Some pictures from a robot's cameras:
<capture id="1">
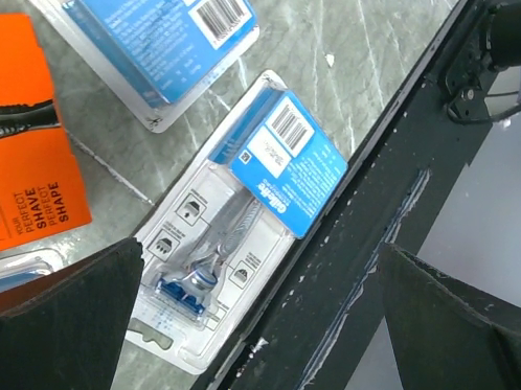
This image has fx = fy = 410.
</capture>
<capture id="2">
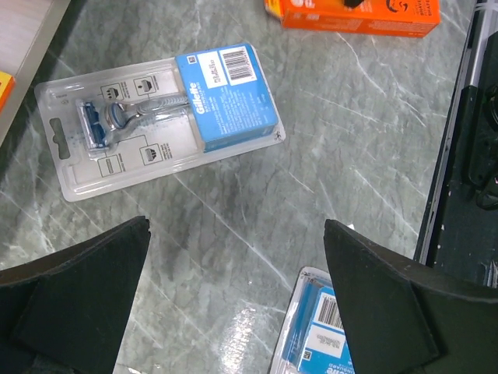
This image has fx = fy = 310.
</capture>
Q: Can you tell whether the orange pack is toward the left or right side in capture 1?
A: left
